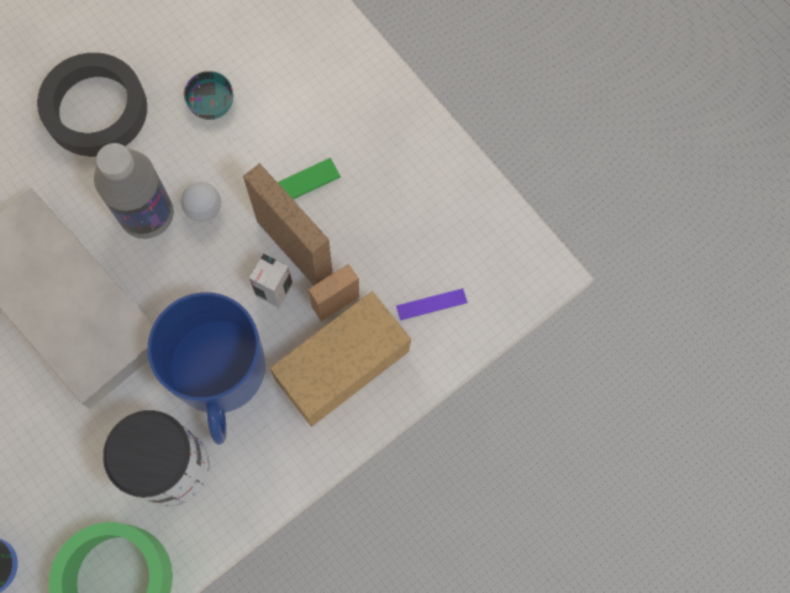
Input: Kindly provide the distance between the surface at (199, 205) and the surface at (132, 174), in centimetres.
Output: 9.2 cm
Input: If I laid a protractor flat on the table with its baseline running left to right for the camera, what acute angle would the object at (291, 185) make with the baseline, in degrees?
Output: 28°
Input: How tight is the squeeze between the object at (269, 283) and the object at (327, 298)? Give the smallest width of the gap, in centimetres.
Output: 2.8 cm
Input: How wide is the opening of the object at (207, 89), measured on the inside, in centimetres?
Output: 4.9 cm
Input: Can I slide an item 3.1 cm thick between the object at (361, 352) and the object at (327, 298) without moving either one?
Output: No
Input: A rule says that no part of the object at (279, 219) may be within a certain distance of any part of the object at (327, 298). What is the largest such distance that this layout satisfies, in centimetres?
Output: 1.0 cm
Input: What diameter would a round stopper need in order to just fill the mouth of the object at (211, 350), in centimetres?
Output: 9.4 cm
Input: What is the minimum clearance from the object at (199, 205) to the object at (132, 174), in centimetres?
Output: 1.1 cm
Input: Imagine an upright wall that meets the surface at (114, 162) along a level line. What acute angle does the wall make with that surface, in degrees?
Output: 90°
